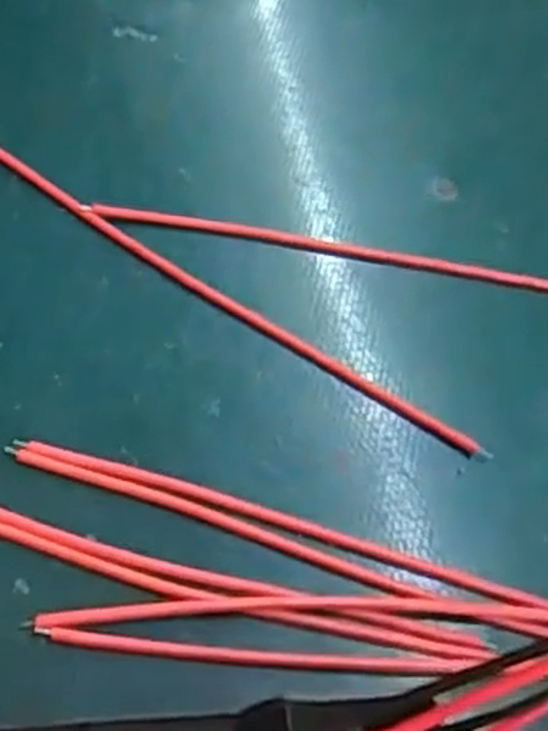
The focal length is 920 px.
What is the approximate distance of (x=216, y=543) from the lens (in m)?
0.199

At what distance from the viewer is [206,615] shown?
190mm

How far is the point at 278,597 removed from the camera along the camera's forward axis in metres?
0.193

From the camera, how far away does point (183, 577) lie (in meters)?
0.193

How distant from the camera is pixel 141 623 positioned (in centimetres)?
18.7

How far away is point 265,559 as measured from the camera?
0.657ft

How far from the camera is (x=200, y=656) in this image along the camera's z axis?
187 mm
